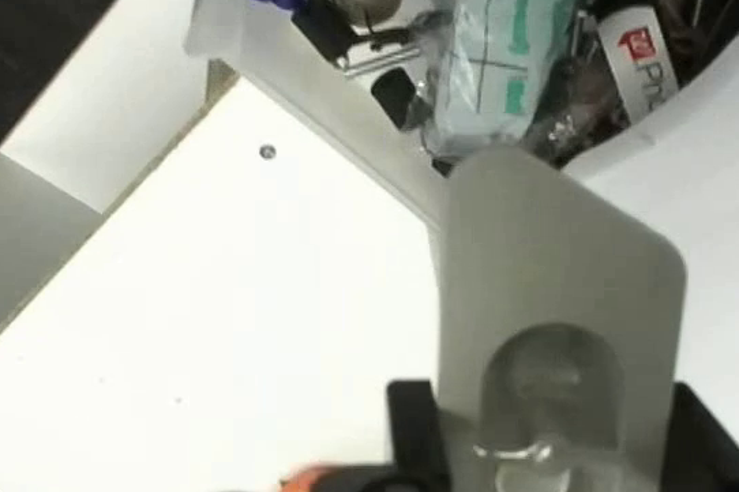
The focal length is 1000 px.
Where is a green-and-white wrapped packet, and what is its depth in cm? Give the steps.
Position in the image: (516, 17)
Endpoints: (451, 12), (570, 38)
Size in pixels = √((570 - 451)² + (38 - 12)²) = 122 px
True size ≈ 3.3 cm
Depth = focal length × true size / size in pixels = 1000 × 3.3 / 122 = 27.0 cm
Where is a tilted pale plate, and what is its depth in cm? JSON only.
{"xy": [561, 263], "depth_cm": 15.8}
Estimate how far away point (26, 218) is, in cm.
77.6
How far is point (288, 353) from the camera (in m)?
0.56
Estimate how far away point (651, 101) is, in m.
0.30
